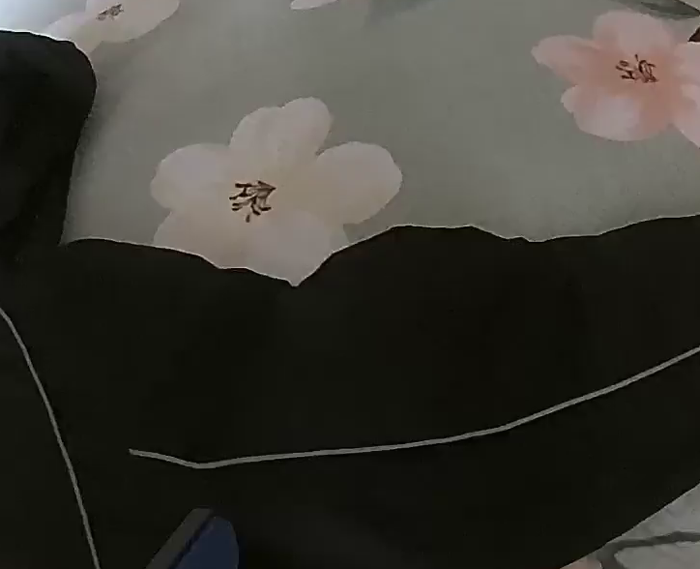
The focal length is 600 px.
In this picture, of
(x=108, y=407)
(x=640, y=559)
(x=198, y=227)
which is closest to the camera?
(x=640, y=559)

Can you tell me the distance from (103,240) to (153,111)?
0.520ft

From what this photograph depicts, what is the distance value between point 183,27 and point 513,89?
0.374 m

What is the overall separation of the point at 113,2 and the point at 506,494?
0.732 metres

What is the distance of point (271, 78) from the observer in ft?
1.756

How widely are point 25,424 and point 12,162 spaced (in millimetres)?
214

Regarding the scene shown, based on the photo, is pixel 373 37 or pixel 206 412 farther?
pixel 373 37

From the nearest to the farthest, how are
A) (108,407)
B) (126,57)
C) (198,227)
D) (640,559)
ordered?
1. (640,559)
2. (108,407)
3. (198,227)
4. (126,57)

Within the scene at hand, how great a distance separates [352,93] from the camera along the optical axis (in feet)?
1.669

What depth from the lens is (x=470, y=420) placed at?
31.4 centimetres

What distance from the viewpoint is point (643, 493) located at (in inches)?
11.56

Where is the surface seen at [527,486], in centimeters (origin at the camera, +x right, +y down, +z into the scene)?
(9.5, 11.1, 30.3)

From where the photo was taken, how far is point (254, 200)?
0.463m

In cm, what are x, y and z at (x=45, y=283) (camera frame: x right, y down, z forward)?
(-23.8, -0.7, 41.8)

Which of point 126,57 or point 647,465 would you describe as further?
point 126,57

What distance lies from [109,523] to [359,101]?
0.381 metres

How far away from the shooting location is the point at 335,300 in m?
0.337

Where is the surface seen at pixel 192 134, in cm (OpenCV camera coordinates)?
(-14.6, -13.5, 51.4)

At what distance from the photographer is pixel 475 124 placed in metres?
0.471

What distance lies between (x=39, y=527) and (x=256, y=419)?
7.25 inches

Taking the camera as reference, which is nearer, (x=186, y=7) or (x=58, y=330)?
(x=58, y=330)

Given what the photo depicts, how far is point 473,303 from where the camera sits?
1.054 ft

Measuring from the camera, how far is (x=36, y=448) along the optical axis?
36.5 cm
